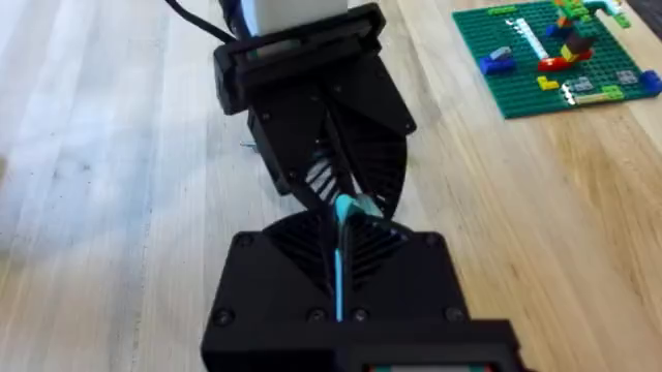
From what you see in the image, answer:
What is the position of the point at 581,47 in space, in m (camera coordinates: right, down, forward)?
(0.241, -0.131, 0.370)

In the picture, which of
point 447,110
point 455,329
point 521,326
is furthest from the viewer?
point 447,110

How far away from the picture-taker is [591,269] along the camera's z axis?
29.3 cm

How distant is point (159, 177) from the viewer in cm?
34.0

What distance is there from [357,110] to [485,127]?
0.645ft

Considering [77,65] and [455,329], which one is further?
[77,65]

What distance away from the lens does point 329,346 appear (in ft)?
0.324

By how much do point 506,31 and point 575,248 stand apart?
25.5 cm

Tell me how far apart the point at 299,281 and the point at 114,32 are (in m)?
0.448

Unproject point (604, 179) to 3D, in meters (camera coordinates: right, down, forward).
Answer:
(0.237, -0.001, 0.333)

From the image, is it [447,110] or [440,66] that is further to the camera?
[440,66]

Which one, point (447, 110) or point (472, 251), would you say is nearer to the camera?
point (472, 251)

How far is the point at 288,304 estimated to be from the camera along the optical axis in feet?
0.391

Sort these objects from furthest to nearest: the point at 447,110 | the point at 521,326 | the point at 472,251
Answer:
the point at 447,110 > the point at 472,251 > the point at 521,326

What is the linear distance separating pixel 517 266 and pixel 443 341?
0.748ft

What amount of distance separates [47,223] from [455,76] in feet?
1.328

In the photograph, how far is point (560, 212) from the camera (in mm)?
318

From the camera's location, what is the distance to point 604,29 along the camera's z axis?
0.420 meters

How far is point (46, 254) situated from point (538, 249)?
395mm

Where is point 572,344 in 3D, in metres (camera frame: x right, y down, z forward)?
(0.167, 0.116, 0.266)

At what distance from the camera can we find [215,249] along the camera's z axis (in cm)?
30.5

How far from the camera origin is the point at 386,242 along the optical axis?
0.490ft

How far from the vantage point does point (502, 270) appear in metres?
0.293
